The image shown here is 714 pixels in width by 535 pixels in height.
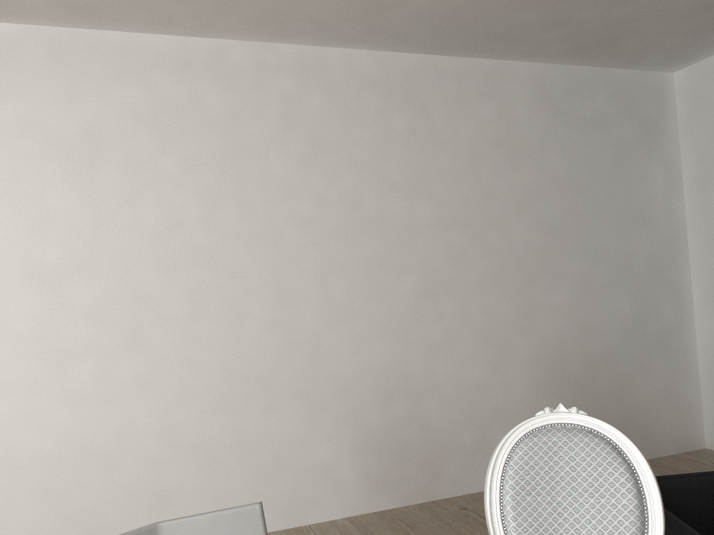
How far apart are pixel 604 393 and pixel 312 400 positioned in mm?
1765

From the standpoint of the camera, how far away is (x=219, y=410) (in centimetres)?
289

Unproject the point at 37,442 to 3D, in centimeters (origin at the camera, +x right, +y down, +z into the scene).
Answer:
(-136, 75, 263)

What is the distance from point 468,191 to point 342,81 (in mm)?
898

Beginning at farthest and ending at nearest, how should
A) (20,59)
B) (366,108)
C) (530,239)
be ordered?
(530,239), (366,108), (20,59)

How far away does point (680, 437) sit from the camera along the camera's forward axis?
3.78 meters

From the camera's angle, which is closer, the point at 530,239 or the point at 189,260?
the point at 189,260

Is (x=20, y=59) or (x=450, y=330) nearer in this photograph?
(x=20, y=59)

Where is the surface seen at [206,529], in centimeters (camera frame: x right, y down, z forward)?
(-26, 46, 108)

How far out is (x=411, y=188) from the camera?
3281mm

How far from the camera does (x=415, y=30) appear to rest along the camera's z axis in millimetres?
3042

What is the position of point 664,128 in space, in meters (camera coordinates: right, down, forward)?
(1.93, -0.87, 3.88)

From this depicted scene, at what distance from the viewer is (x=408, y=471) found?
318 cm

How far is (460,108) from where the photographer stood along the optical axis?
3.41m

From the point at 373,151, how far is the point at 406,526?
1.85 meters

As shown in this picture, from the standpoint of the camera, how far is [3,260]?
2627 millimetres

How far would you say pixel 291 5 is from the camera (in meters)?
2.69

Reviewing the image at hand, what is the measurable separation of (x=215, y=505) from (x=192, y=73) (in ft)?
6.65

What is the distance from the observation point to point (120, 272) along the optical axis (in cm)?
278

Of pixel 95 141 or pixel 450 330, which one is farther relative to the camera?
pixel 450 330

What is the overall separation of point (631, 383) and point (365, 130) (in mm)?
2170

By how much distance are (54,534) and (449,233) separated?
7.65ft

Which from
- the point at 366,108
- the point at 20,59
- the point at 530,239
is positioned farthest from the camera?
the point at 530,239
